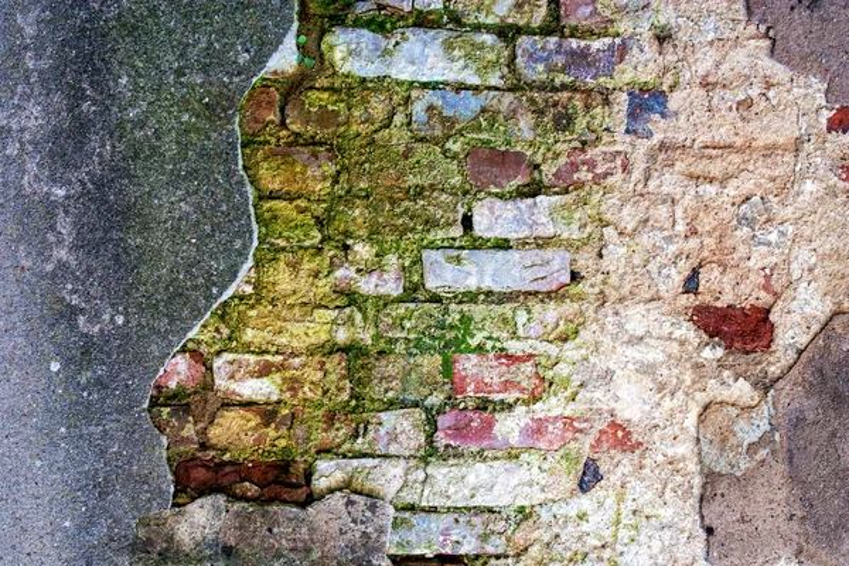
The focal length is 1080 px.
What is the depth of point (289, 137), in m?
1.35
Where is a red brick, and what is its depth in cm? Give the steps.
Pixel: (490, 423)
Edges: (437, 428), (579, 432)
Apparent size = sqrt((579 - 437)^2 + (432 - 428)^2) = 142 px
Actual size: about 18.1 cm
Distance from the camera = focal length * actual size / apparent size = 1080 * 18.1 / 142 = 137.7 cm
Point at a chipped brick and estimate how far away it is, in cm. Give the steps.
Pixel: (495, 375)
Edges: (453, 372), (542, 379)
Apparent size = sqrt((542 - 453)^2 + (379 - 372)^2) = 89 px
Actual size: about 11.4 cm
Distance from the camera = focal length * actual size / apparent size = 1080 * 11.4 / 89 = 138.3 cm
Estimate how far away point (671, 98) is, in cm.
137.0
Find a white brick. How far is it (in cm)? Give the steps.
Pixel: (418, 55)
Edges: (323, 48), (505, 61)
Apparent size = sqrt((505 - 323)^2 + (61 - 48)^2) = 182 px
Actual size: about 23.0 cm
Distance from the camera = focal length * actual size / apparent size = 1080 * 23.0 / 182 = 136.5 cm
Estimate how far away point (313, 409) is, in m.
1.36
